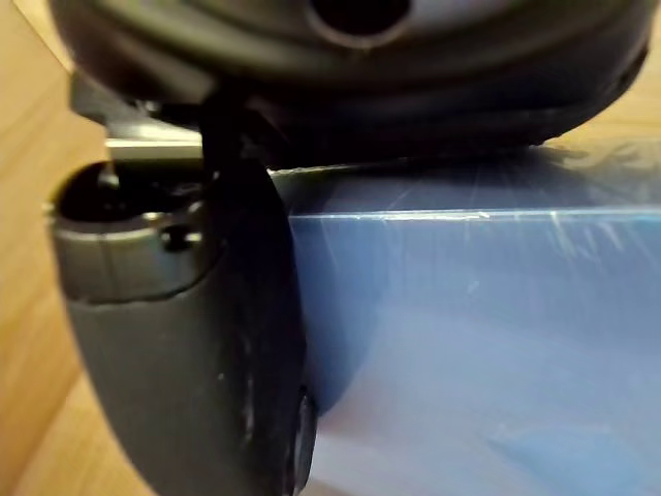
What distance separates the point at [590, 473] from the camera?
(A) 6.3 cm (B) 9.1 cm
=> B
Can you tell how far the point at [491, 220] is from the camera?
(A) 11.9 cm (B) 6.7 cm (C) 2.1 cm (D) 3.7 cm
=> B
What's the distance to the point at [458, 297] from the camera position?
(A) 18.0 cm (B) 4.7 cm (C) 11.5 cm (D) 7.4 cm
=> D
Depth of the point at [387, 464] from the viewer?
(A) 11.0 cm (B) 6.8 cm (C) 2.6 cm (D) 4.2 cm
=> A
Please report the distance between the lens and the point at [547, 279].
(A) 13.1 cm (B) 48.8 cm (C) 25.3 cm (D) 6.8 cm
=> D
